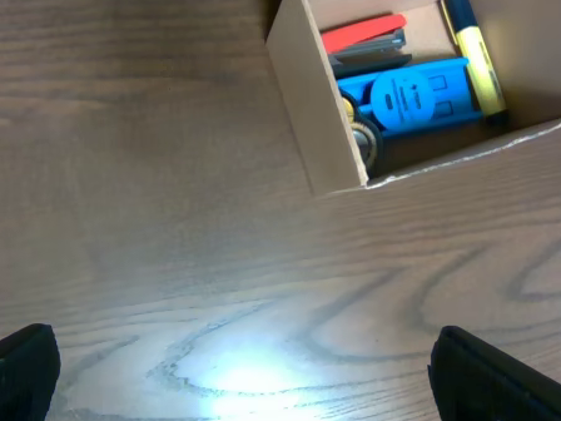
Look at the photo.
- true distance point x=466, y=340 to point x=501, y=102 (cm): 32.2
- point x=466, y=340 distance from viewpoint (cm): 8.8
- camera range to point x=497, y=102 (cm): 35.2
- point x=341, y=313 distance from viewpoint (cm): 33.9
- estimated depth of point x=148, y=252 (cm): 30.8
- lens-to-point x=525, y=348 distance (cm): 37.3
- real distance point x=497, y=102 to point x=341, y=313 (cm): 21.8
